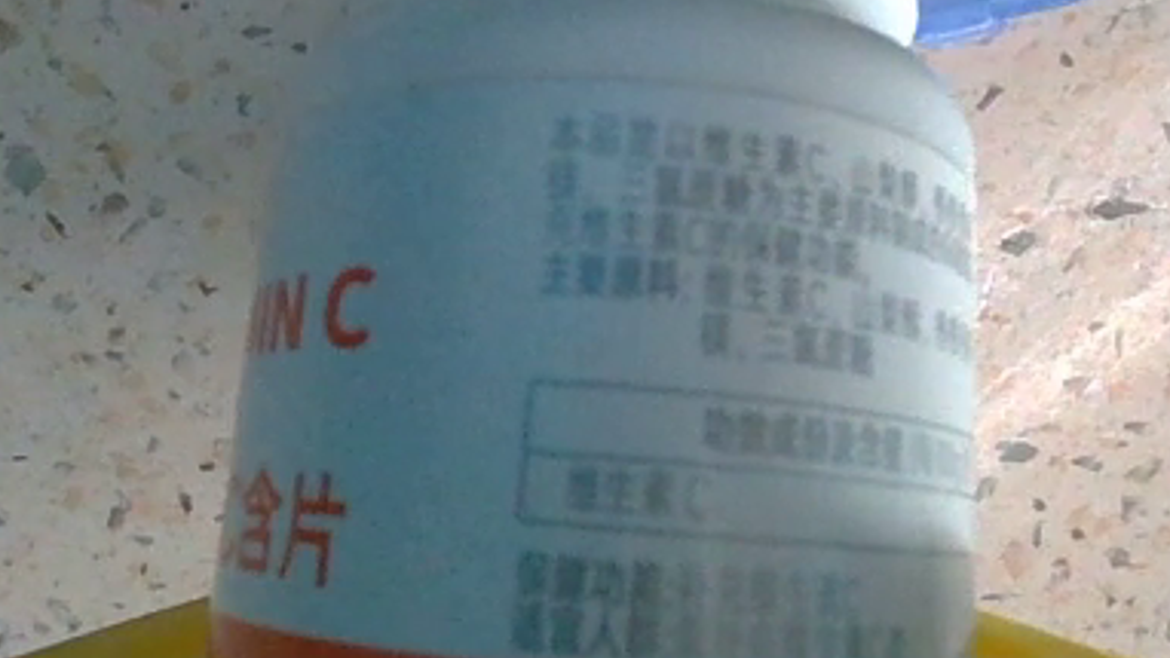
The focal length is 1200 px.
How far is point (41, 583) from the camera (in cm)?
13.9
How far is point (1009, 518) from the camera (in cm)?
14.5
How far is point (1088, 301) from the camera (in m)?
0.138
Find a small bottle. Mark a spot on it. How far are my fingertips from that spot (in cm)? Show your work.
Where the fingertips would meet: at (564, 656), depth ~ 9.3 cm
Small bottle: at (592, 641), depth ~ 5.1 cm
Ahead = object depth - fingertip depth = 5.1 - 9.3 = -4.2 cm
Right of the fingertips ~ 0.1 cm
Down from the fingertips ~ -1.6 cm
Total distance = sqrt(ahead**2 + right**2 + down**2) = sqrt((-4.2)**2 + 0.1**2 + (-1.6)**2) = 4.5 cm
